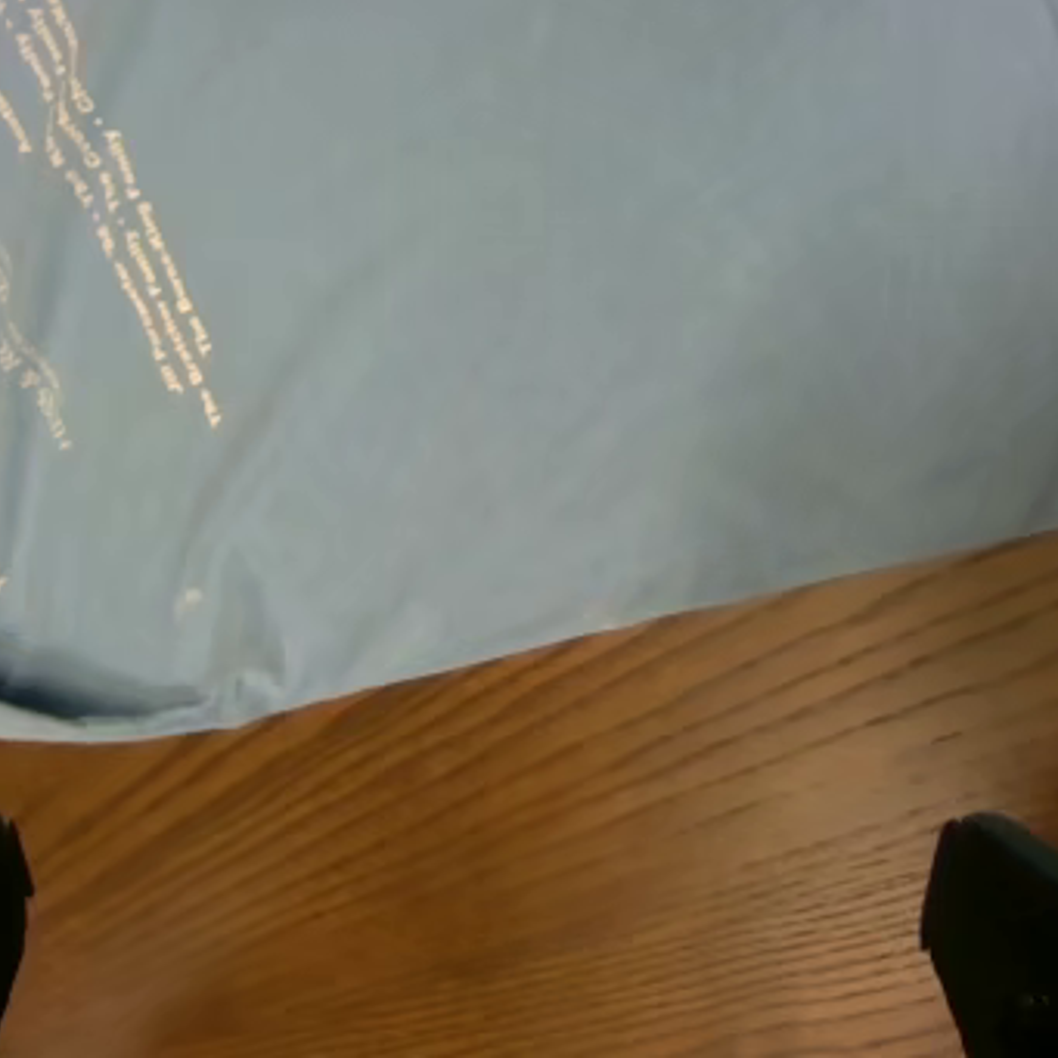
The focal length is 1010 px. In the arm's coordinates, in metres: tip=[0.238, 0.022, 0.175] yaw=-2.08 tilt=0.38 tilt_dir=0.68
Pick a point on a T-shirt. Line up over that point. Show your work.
T-shirt: pixel (218, 330)
Spot straight below the gripper: (729, 441)
Error right in the image ≈ -0.157 m
Error up in the image ≈ 0.020 m
Image right, in the arm's axes = (cos(yaw), sin(yaw)) = (cos(-2.08), sin(-2.08)) = (-0.487, -0.873)
Image up, in the arm's axes = (-sin(yaw), cos(yaw)) = (0.873, -0.487)
Move = error right × image right + error up × image up = -0.157 × (-0.487, -0.873) + 0.020 × (0.873, -0.487) = (0.094, 0.127) m
Goal = tip + move = (0.238, 0.022) + (0.094, 0.127) = (0.332, 0.149) m
Distance to move = √(0.094² + 0.127²) = 0.158 m
Lined up before the move (within 0.02 m)? 0.158 ≥ 0.02, so no
